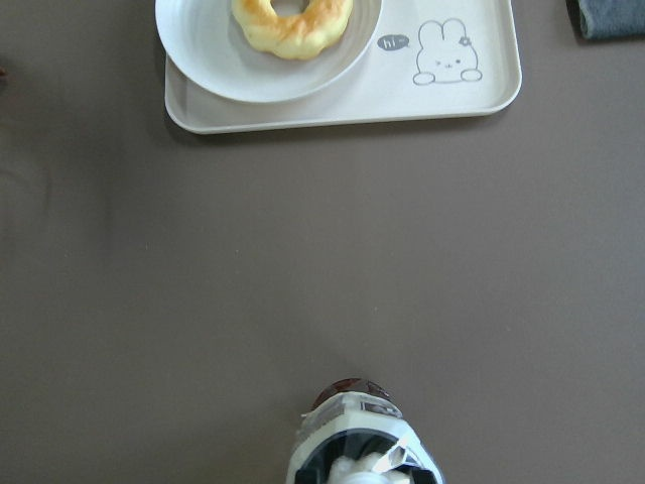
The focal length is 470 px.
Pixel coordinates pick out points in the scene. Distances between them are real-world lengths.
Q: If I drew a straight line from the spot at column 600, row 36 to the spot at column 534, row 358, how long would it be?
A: 10.9 inches
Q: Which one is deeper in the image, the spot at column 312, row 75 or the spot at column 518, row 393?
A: The spot at column 312, row 75
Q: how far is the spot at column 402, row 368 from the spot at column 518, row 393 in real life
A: 3.4 inches
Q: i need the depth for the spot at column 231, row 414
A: 13.6 inches
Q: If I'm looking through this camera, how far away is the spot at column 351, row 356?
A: 13.8 inches
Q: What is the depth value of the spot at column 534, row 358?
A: 13.6 inches
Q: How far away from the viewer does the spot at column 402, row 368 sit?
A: 13.7 inches
